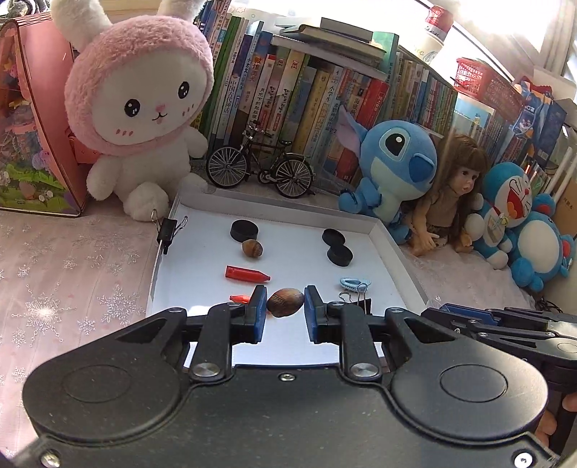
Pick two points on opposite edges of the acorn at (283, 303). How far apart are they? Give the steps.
Real size ≈ 2.1 cm
Endpoints: (272, 315), (298, 289)
Size in the image = √((298 − 272)² + (315 − 289)²) = 37 px
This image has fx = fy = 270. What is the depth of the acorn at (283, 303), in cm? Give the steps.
Distance from the camera = focal length × real size ÷ size in the image = 270 × 2.1 ÷ 37 = 15.3 cm
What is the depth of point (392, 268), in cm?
35.9
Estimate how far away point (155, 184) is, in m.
0.292
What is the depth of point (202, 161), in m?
0.408
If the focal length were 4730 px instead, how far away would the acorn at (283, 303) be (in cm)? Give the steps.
Distance from the camera = focal length × real size ÷ size in the image = 4730 × 2.1 ÷ 37 = 268.5 cm
